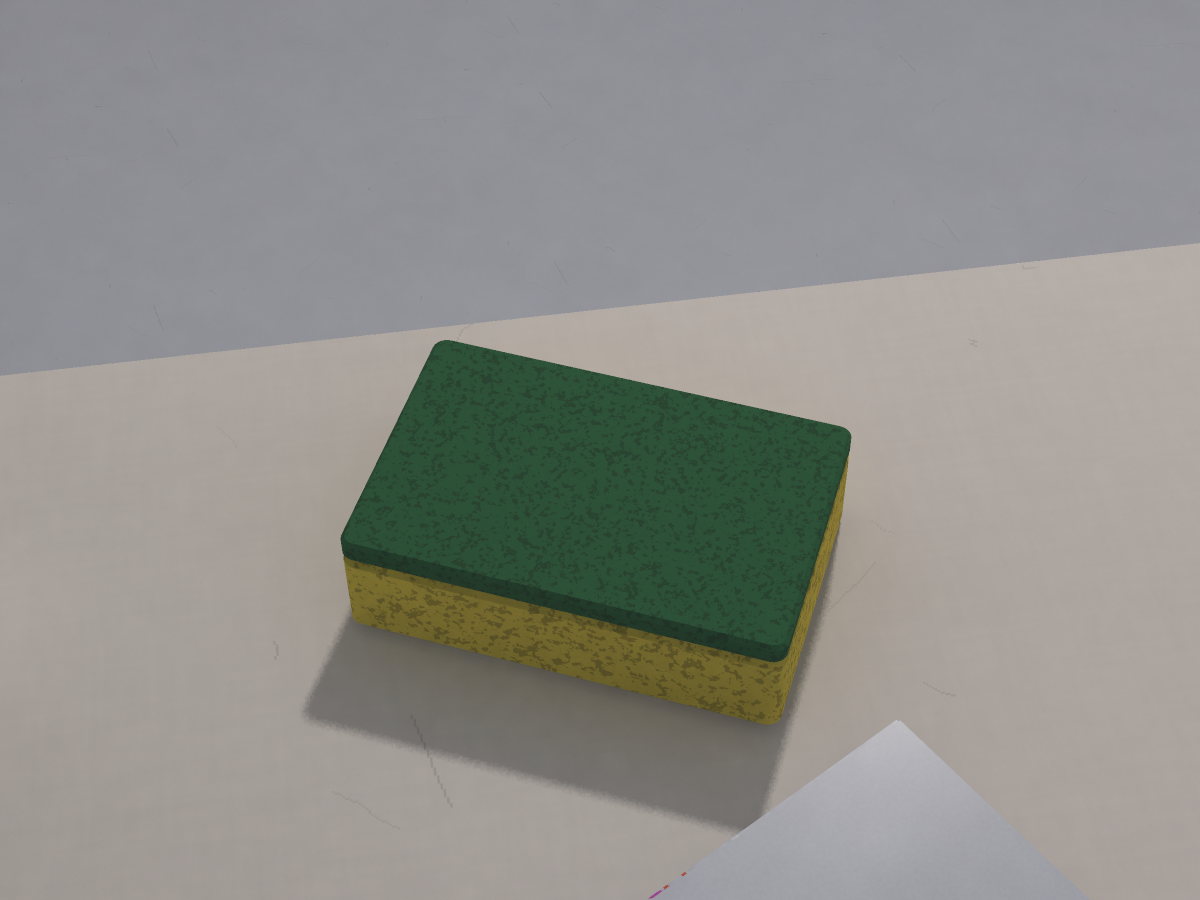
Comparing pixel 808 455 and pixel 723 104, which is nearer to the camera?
pixel 808 455

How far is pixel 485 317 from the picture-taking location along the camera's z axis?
1518 millimetres

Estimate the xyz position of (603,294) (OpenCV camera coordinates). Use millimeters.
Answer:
(2, -109, 1532)

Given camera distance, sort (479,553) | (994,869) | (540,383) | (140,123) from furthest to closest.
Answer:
1. (140,123)
2. (540,383)
3. (479,553)
4. (994,869)

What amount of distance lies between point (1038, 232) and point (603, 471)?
1120 millimetres

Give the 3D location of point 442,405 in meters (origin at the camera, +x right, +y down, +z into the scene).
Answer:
(-0.038, -0.011, 0.521)

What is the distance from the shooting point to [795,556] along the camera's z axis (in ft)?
1.61

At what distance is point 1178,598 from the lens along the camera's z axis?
0.52m

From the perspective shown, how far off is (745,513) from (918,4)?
4.317 feet

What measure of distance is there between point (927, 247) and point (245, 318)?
1.595 ft

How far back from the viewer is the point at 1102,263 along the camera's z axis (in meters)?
0.60

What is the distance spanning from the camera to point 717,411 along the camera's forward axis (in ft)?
1.70

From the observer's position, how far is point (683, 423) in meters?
0.52

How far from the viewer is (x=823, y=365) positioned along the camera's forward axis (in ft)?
1.88

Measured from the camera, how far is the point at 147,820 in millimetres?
483

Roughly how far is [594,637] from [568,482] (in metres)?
0.04

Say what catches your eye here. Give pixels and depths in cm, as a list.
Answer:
- sponge (600, 529): 49.6 cm

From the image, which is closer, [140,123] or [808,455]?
[808,455]
